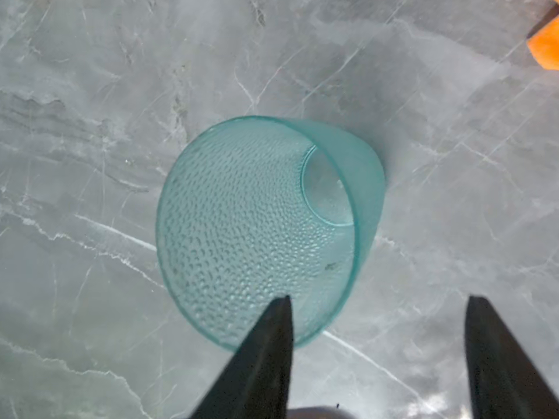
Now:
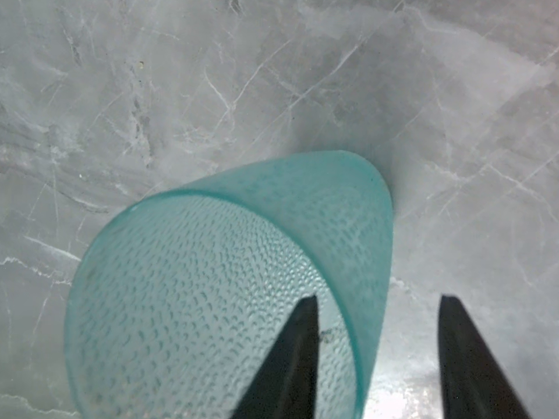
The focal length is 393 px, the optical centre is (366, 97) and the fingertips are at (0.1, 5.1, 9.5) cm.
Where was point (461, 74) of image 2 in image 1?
[439, 71]
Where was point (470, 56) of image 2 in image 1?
[446, 57]
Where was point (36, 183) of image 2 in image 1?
[87, 168]
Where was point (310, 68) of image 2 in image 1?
[320, 68]
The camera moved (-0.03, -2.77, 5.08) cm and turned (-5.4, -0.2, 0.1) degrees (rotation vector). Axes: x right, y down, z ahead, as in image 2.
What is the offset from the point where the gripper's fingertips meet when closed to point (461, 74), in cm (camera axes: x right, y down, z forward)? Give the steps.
In image 1: (439, 71)
Lens distortion: small
Corrected for the turn = (439, 71) rotated by (5.4, 0.2, -0.1) degrees = (441, 33)
Parallax in y = 33 − 74 = -41 px
Pixels from centre = 33 − 97 = -64 px
Depth = (focal length × move down − pixels from centre × move ahead) / parallax = (393 × (-2.77) − (-64) × 5.08) / (-41) = (-1088.61 − (-325.12)) / (-41) = -763.49 / (-41) = 18.6 cm
Right of the camera = (x − centre x) × depth / focal length = (461 − 366) × 18.6 / 393 = 4.5 cm
Down from the camera = (y − centre y) × depth / focal length = (74 − 97) × 18.6 / 393 = -1.1 cm
From the fingertips = (right, down, depth) − fingertips = (4.5, -1.1, 18.6) − (0.1, 5.1, 9.5) = (4.4, -6.2, 9.1) cm
Between the fingers? no
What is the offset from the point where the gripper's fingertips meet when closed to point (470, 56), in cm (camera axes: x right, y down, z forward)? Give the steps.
In image 1: (446, 57)
Lens distortion: small
Corrected for the turn = (446, 57) rotated by (5.4, 0.2, -0.1) degrees = (448, 19)
Parallax in y = 19 − 56 = -37 px
Pixels from centre = 19 − 97 = -78 px
Depth = (focal length × move down − pixels from centre × move ahead) / parallax = (393 × (-2.77) − (-78) × 5.08) / (-37) = (-1088.61 − (-396.24)) / (-37) = -692.37 / (-37) = 18.7 cm
Right of the camera ≈ 5.0 cm
Down from the camera ≈ -1.8 cm
From the fingertips = (right, down, depth) − fingertips = (5.0, -1.8, 18.7) − (0.1, 5.1, 9.5) = (4.9, -6.9, 9.2) cm
Between the fingers? no
